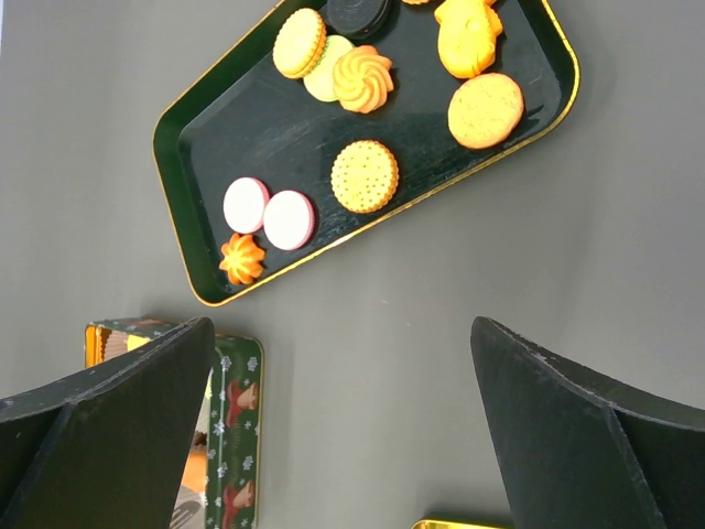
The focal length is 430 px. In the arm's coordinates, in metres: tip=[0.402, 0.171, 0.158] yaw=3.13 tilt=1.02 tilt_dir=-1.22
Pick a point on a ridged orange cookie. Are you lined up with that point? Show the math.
Ridged orange cookie: pixel (300, 44)
Where the gripper would land if lowered vertically: (457, 310)
Gap right in the picture ≈ -0.104 m
Gap up in the picture ≈ 0.187 m
Picture right, in the arm's axes = (cos(yaw), sin(yaw)) = (cos(3.13), sin(3.13)) = (-1.000, 0.012)
Picture up, in the arm's axes = (-sin(yaw), cos(yaw)) = (-0.012, -1.000)
Move = gap right × picture right + gap up × picture up = -0.104 × (-1.000, 0.012) + 0.187 × (-0.012, -1.000) = (0.102, -0.188) m
New position = tip + move = (0.402, 0.171) + (0.102, -0.188) = (0.504, -0.017) m
Length of the move = √(0.102² + (-0.188)²) = 0.214 m
Lined up (within 0.02 m)? 0.214 ≥ 0.02, so no
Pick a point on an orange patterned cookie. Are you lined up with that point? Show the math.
Orange patterned cookie: pixel (364, 83)
Where the gripper would land if lowered vertically: (457, 310)
Gap right in the picture ≈ -0.053 m
Gap up in the picture ≈ 0.146 m
Picture right, in the arm's axes = (cos(yaw), sin(yaw)) = (cos(3.13), sin(3.13)) = (-1.000, 0.012)
Picture up, in the arm's axes = (-sin(yaw), cos(yaw)) = (-0.012, -1.000)
Move = gap right × picture right + gap up × picture up = -0.053 × (-1.000, 0.012) + 0.146 × (-0.012, -1.000) = (0.051, -0.147) m
New position = tip + move = (0.402, 0.171) + (0.051, -0.147) = (0.453, 0.024) m
Length of the move = √(0.051² + (-0.147)²) = 0.156 m
Lined up (within 0.02 m)? 0.156 ≥ 0.02, so no
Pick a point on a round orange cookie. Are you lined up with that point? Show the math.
Round orange cookie: pixel (486, 109)
Where the gripper would land if lowered vertically: (457, 310)
Gap right in the picture ≈ 0.023 m
Gap up in the picture ≈ 0.117 m
Picture right, in the arm's axes = (cos(yaw), sin(yaw)) = (cos(3.13), sin(3.13)) = (-1.000, 0.012)
Picture up, in the arm's axes = (-sin(yaw), cos(yaw)) = (-0.012, -1.000)
Move = gap right × picture right + gap up × picture up = 0.023 × (-1.000, 0.012) + 0.117 × (-0.012, -1.000) = (-0.024, -0.117) m
New position = tip + move = (0.402, 0.171) + (-0.024, -0.117) = (0.378, 0.054) m
Length of the move = √((-0.024)² + (-0.117)²) = 0.119 m
Lined up (within 0.02 m)? 0.119 ≥ 0.02, so no
